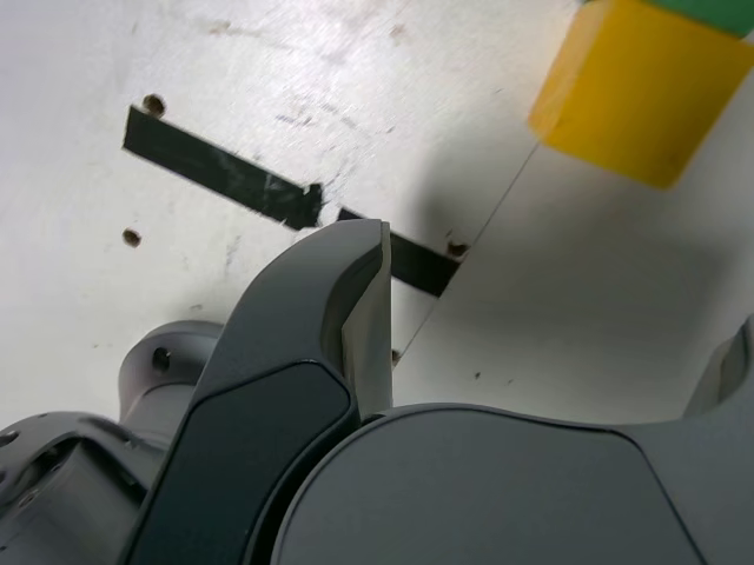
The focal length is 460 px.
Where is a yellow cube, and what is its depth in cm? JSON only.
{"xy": [642, 77], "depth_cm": 12.0}
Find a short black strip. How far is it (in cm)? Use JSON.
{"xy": [156, 140], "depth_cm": 19.3}
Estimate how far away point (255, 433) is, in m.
0.067
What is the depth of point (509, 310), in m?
0.202
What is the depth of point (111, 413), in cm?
28.2
